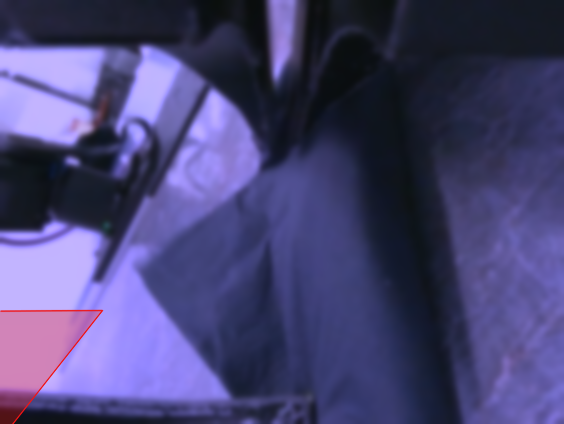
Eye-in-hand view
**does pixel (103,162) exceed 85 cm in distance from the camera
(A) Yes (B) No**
(B)

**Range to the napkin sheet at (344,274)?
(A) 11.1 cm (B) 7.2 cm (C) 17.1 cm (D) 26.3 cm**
(A)

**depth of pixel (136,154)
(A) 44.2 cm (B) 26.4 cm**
(A)

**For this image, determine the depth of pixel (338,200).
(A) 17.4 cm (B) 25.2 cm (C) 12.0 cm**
(C)

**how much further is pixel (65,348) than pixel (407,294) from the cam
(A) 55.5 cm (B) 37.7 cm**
(A)

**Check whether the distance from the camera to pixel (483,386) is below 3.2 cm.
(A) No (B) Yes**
(A)

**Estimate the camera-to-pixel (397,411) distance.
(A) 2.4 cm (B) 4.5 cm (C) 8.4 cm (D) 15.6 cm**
(C)

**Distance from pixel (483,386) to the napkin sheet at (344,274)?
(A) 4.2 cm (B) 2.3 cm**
(A)

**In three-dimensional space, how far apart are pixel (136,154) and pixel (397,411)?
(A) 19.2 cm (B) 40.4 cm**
(B)

